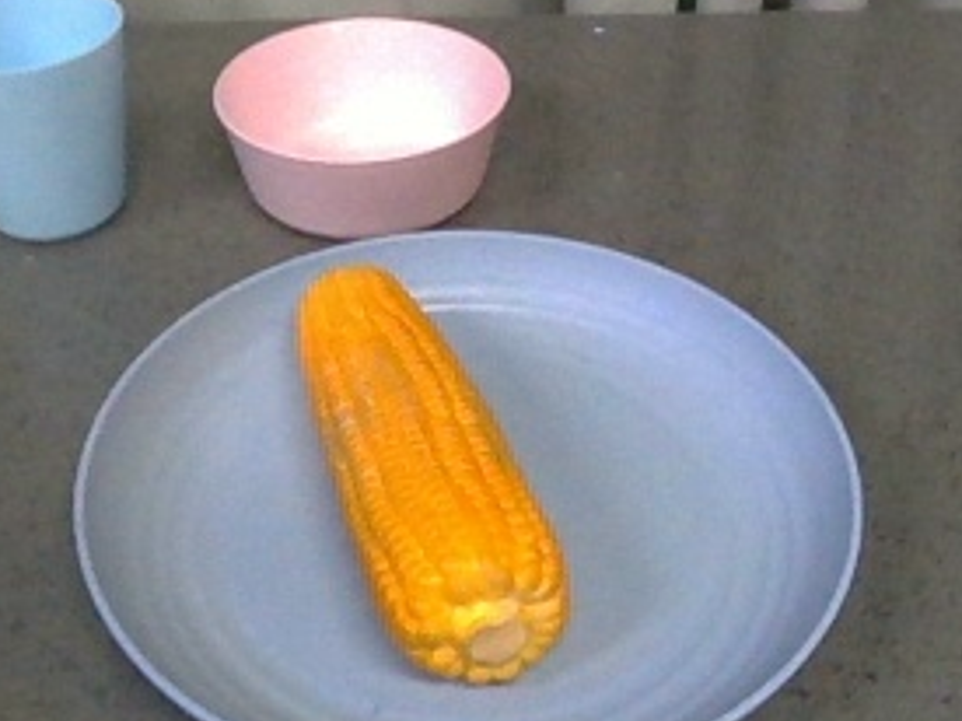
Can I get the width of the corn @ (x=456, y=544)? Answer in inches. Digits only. 1.9
